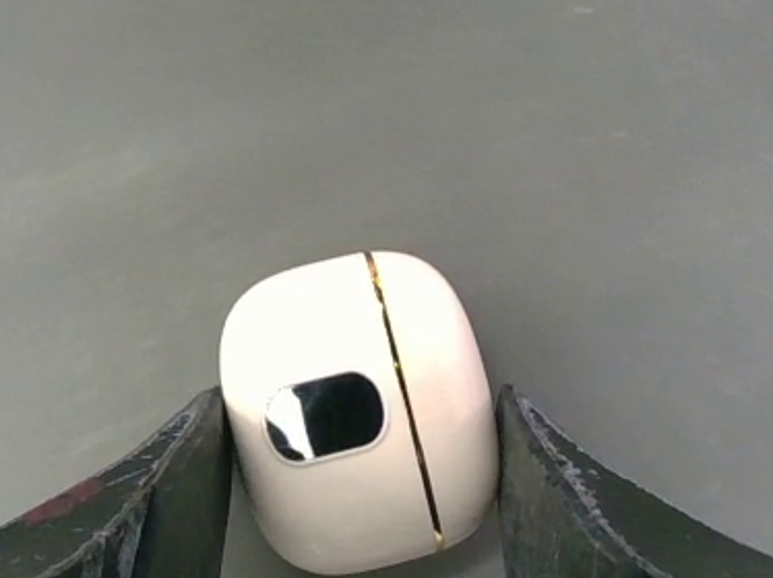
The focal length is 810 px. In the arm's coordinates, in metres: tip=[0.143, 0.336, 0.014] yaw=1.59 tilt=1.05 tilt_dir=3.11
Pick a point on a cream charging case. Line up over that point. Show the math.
Cream charging case: pixel (356, 393)
Spot straight below the gripper: (370, 411)
Gap right in the image ≈ -0.004 m
Gap up in the image ≈ 0.002 m
Image right, in the arm's axes = (cos(yaw), sin(yaw)) = (cos(1.59), sin(1.59)) = (-0.019, 1.000)
Image up, in the arm's axes = (-sin(yaw), cos(yaw)) = (-1.000, -0.019)
Move = gap right · image right + gap up · image up = -0.004 · (-0.019, 1.000) + 0.002 · (-1.000, -0.019) = (-0.002, -0.004) m
Goal = tip + move = (0.143, 0.336) + (-0.002, -0.004) = (0.141, 0.332) m
Distance to move = √((-0.002)² + (-0.004)²) = 0.004 m
Already lined up (within 0.02 m)? 0.004 < 0.02, so yes
